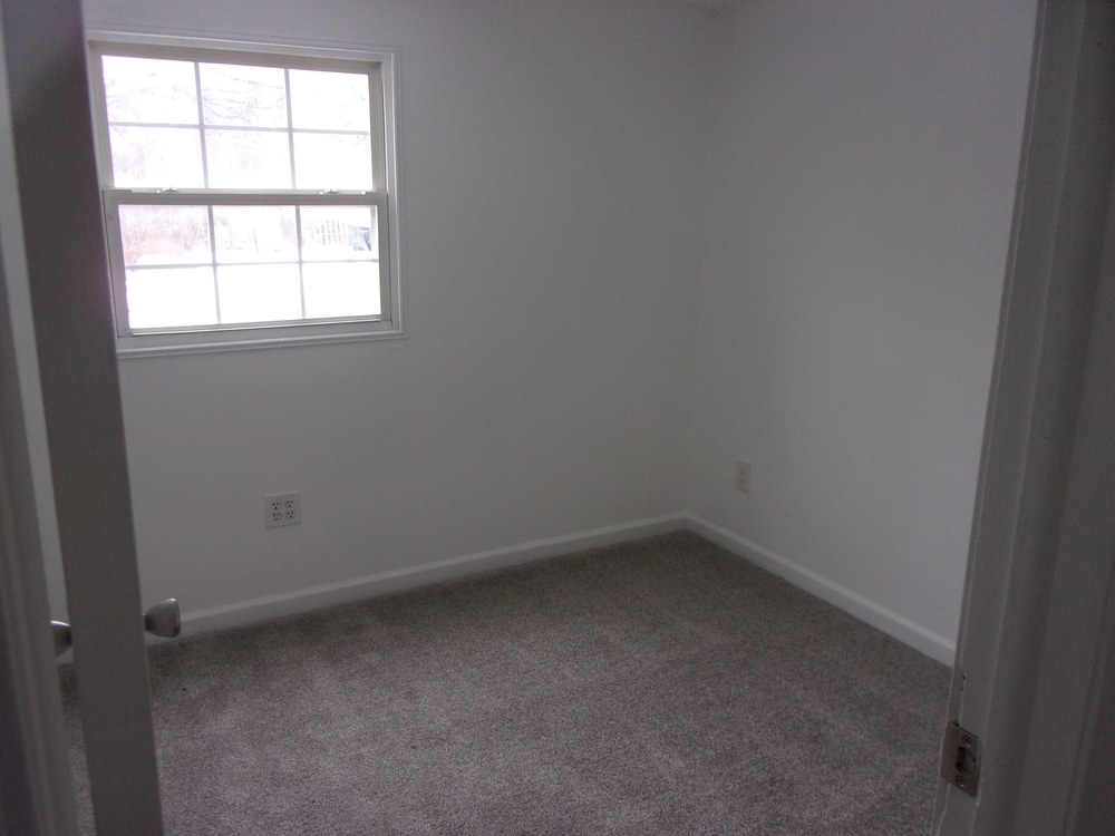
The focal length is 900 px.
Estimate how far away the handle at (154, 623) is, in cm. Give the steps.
Edges: (52, 637), (181, 616)
Real size ≈ 15.6 cm
Size in pixels = √((181 − 52)² + (637 − 616)²) = 131 px
Depth = focal length × real size ÷ size in pixels = 900 × 15.6 ÷ 131 = 107.2 cm
